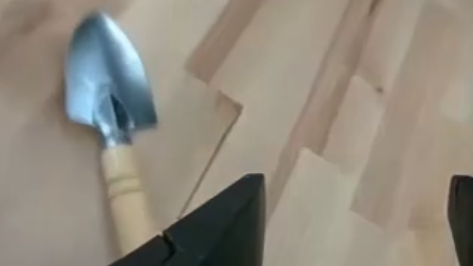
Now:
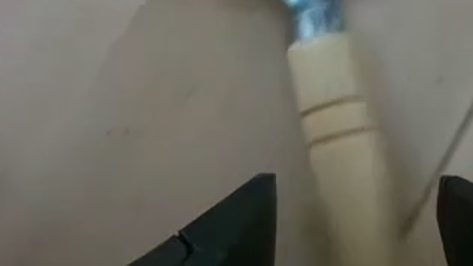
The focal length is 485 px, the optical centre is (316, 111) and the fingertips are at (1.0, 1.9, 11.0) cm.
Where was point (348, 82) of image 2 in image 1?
[131, 168]
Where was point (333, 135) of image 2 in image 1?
[124, 191]
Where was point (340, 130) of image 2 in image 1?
[128, 190]
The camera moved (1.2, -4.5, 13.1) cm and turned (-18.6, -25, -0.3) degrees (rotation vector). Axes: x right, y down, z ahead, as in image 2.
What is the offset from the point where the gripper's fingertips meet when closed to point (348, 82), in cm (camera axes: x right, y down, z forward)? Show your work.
Same point in image 1: (131, 168)
Lens distortion: small
Without the rotation = (131, 168) rotated by (18.6, 25, 0.3) degrees = (352, 7)
Disparity in y = 7 − 82 = -75 px
Pixels from centre = 7 − 111 = -104 px
Depth = (focal length × move down − pixels from centre × move ahead) ÷ disparity = (485 × (-4.5) − (-104) × 13.1) ÷ (-75) = (-2182.5 − (-1362.4)) ÷ (-75) = -820.1 ÷ (-75) = 10.9 cm
Right of the camera = (x − centre x) × depth ÷ focal length = (348 − 316) × 10.9 ÷ 485 = 0.7 cm
Down from the camera = (y − centre y) × depth ÷ focal length = (82 − 111) × 10.9 ÷ 485 = -0.7 cm
From the fingertips = (right, down, depth) − fingertips = (0.7, -0.7, 10.9) − (1.0, 1.9, 11.0) = (-0.3, -2.6, -0.1) cm
Is that point where the fingertips would close? no
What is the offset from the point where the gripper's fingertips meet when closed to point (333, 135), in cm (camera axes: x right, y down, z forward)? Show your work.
Same point in image 1: (124, 191)
Lens distortion: small
Without the rotation = (124, 191) rotated by (18.6, 25, 0.3) degrees = (347, 29)
Disparity in y = 29 − 135 = -106 px
Pixels from centre = 29 − 111 = -82 px
Depth = (focal length × move down − pixels from centre × move ahead) ÷ disparity = (485 × (-4.5) − (-82) × 13.1) ÷ (-106) = (-2182.5 − (-1074.2)) ÷ (-106) = -1108.3 ÷ (-106) = 10.5 cm
Right of the camera = (x − centre x) × depth ÷ focal length = (333 − 316) × 10.5 ÷ 485 = 0.4 cm
Down from the camera = (y − centre y) × depth ÷ focal length = (135 − 111) × 10.5 ÷ 485 = 0.5 cm
From the fingertips = (right, down, depth) − fingertips = (0.4, 0.5, 10.5) − (1.0, 1.9, 11.0) = (-0.6, -1.4, -0.5) cm
Is that point where the fingertips would close? maybe
